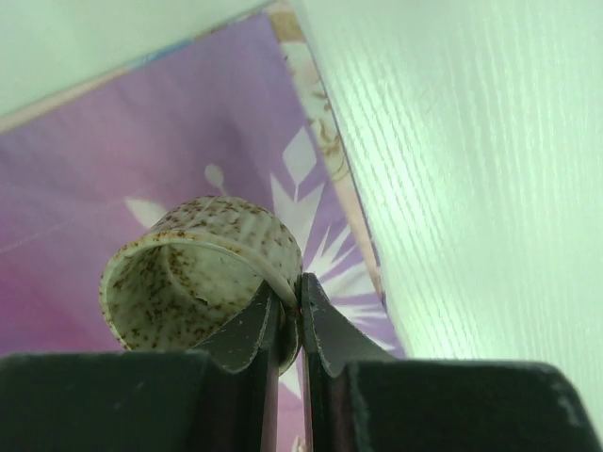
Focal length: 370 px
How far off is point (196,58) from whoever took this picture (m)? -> I'd estimate 0.156 m.
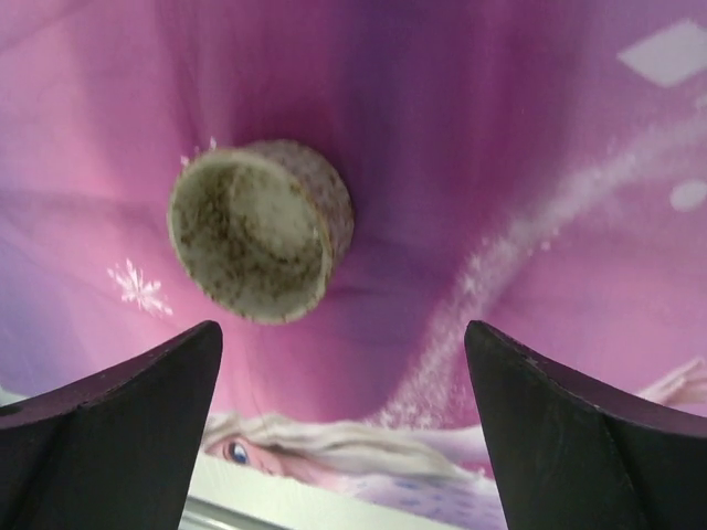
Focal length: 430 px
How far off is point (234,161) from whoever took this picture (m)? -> I'd estimate 0.152 m.
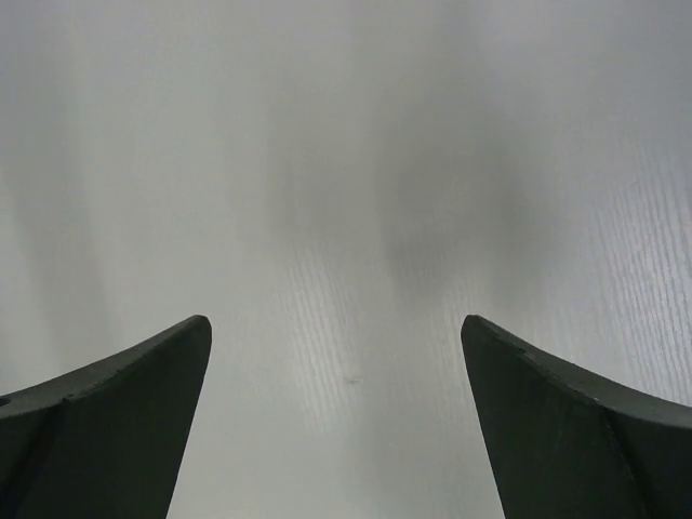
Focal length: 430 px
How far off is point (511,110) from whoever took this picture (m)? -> I'd estimate 0.207 m.
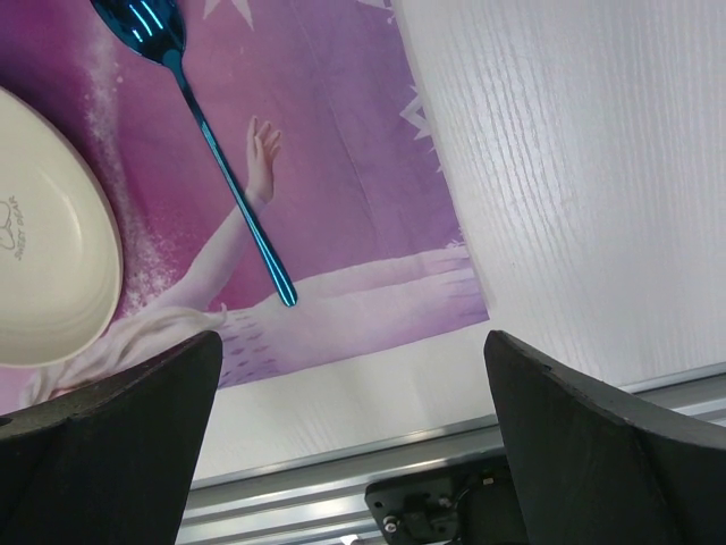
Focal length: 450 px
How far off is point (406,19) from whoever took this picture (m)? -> I'd estimate 0.224 m.
